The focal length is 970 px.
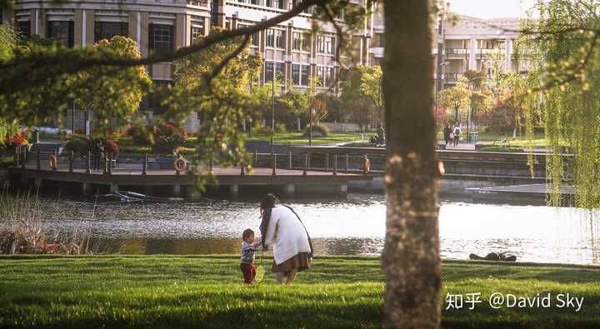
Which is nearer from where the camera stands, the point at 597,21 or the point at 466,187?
the point at 597,21

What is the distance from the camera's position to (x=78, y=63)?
23.2ft

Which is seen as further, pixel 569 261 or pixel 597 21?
pixel 569 261

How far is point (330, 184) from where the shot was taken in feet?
154

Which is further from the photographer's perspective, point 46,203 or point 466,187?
point 466,187

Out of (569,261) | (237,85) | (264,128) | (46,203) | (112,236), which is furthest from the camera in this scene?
(237,85)

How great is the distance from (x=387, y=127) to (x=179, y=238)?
22.8 m

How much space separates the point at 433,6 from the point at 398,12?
1894 millimetres

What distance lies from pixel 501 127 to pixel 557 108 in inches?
2258

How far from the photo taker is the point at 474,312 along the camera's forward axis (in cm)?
1008

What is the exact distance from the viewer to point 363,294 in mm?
10969

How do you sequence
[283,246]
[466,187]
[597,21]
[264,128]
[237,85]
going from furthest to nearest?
[237,85], [466,187], [597,21], [283,246], [264,128]

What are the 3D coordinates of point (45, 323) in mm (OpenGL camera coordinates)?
(-2452, -1533, -9375)

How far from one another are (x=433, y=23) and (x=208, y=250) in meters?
19.3

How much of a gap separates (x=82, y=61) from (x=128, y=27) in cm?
7138

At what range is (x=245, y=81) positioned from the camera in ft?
216

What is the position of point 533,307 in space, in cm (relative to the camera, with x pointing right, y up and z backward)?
(249, -153, -1038)

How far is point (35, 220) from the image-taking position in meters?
25.1

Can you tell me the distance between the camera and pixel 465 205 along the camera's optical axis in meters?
42.7

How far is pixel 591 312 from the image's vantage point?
10.2 meters

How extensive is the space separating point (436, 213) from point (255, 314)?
12.0 feet

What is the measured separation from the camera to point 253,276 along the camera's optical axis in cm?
1384

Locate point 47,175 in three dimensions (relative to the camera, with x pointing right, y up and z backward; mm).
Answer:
(-11593, -497, -44625)
